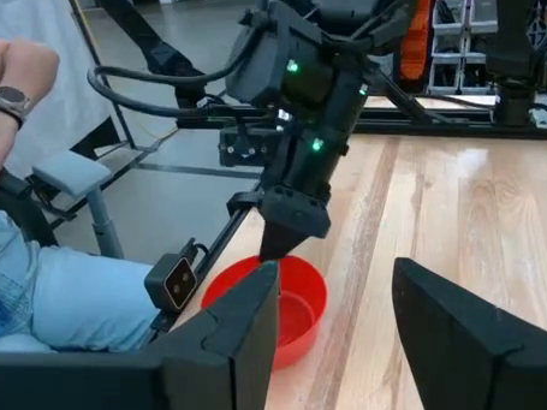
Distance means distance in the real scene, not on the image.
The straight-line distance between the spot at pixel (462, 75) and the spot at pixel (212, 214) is 5.1ft.
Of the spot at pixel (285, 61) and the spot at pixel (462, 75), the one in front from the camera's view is the spot at pixel (285, 61).
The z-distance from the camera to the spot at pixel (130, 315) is 2.5ft.
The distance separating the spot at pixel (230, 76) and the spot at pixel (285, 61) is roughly 0.2ft.
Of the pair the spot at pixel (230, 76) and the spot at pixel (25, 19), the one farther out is the spot at pixel (25, 19).
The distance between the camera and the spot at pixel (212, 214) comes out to 6.3ft.
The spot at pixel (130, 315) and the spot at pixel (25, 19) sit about 6.4ft from each other.
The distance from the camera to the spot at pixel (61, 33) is 7.2ft.
